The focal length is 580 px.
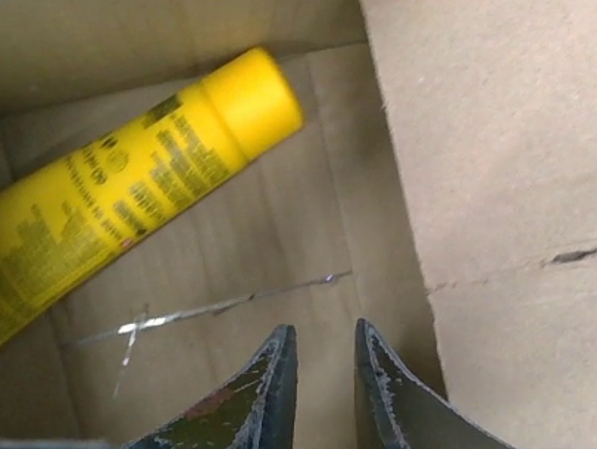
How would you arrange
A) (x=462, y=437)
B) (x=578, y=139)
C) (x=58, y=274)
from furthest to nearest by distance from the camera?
(x=58, y=274) → (x=578, y=139) → (x=462, y=437)

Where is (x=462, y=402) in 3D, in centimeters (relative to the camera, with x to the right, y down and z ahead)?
(4.0, 4.4, 13.7)

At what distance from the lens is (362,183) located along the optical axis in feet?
0.68

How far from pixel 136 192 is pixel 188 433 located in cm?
10.6

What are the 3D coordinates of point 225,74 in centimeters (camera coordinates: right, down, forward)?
(-2.1, -4.5, 17.7)

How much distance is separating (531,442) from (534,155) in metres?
0.07

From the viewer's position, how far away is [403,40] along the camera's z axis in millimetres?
135

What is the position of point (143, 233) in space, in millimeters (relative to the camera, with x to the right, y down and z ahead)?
(-48, 3, 182)

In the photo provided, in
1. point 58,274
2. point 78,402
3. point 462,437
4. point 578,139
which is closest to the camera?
point 462,437

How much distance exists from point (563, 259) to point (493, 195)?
0.02 meters

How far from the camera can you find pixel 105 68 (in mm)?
173

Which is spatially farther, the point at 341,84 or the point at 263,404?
the point at 341,84

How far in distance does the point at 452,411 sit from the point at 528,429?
0.189ft

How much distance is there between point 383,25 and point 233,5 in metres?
0.04

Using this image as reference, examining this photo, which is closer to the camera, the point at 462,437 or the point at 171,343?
the point at 462,437

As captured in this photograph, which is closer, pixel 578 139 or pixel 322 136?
pixel 578 139

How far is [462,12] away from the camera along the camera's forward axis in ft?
0.43

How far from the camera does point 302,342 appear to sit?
205 mm

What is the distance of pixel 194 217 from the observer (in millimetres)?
202

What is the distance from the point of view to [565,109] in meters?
0.13

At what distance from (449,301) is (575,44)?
64mm

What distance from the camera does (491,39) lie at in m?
0.13

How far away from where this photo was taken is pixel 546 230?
0.13 meters
